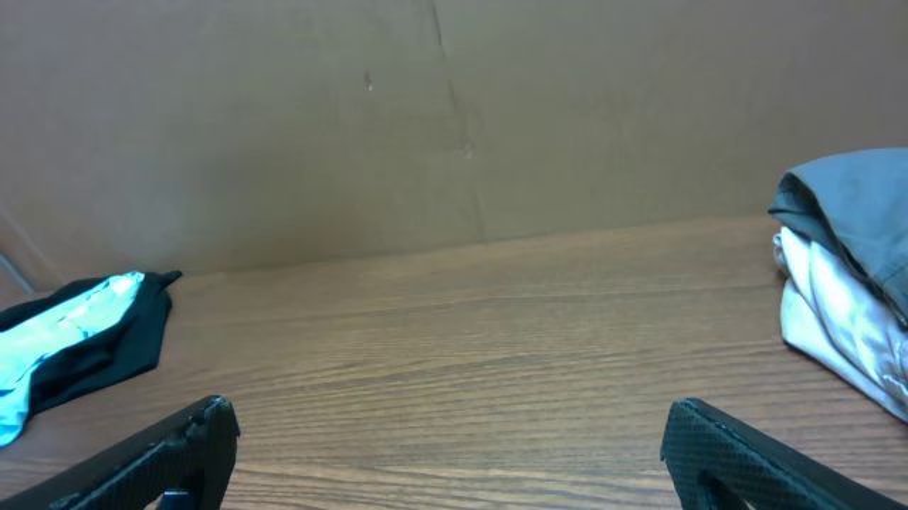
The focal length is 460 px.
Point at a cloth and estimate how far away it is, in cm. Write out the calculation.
Location: (840, 325)
Endpoints: (819, 360), (868, 289)
Apparent size = √((868 - 819)² + (360 - 289)²) = 86 px
Actual size ≈ 5.9 cm
Depth = focal length × actual size / apparent size = 460 × 5.9 / 86 = 31.6 cm
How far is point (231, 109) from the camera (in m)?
0.62
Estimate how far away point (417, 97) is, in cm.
56.6
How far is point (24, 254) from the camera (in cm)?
83.9
